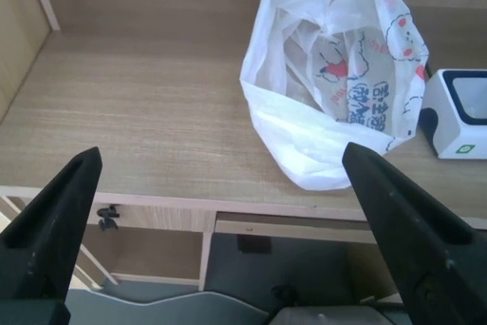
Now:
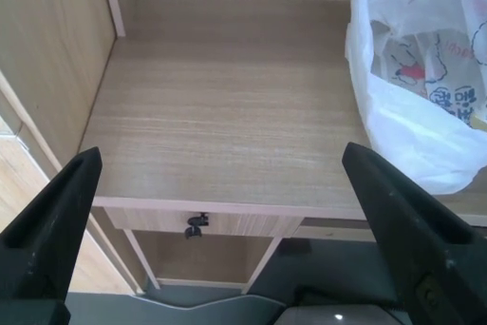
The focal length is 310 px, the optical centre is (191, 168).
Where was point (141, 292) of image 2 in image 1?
[98, 287]
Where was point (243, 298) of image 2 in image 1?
[200, 295]
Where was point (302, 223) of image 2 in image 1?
[217, 217]
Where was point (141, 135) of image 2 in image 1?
[56, 127]
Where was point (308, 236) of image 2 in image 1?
[230, 230]
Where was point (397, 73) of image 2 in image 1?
[321, 71]
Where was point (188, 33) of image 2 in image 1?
[123, 28]
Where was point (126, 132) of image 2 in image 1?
[42, 124]
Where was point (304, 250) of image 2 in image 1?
[263, 248]
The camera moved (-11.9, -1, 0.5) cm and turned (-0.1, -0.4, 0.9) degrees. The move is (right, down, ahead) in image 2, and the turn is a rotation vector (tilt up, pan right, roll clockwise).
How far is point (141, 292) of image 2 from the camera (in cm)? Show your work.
Same point in image 1: (98, 287)
Lens distortion: small
With the camera's turn undone = (98, 287) rotated by (0.1, 0.4, -0.9) degrees = (102, 288)
Shift in x = 102 − 141 = -39 px
Pixels from centre = 102 − 191 = -89 px
Depth = (focal length × move right − pixels from centre × move ahead) ÷ shift = (310 × (-11.9) − (-89) × 0.5) ÷ (-39) = (-3689 − (-44.5)) ÷ (-39) = -3644.5 ÷ (-39) = 93.4 cm
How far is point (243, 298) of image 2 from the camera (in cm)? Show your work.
Same point in image 1: (200, 295)
Lens distortion: small
With the camera's turn undone = (200, 295) rotated by (0.1, 0.4, -0.9) degrees = (204, 294)
Shift in x = 204 − 243 = -39 px
Pixels from centre = 204 − 191 = 13 px
Depth = (focal length × move right − pixels from centre × move ahead) ÷ shift = (310 × (-11.9) − 13 × 0.5) ÷ (-39) = (-3689 − 6.5) ÷ (-39) = -3695.5 ÷ (-39) = 94.8 cm
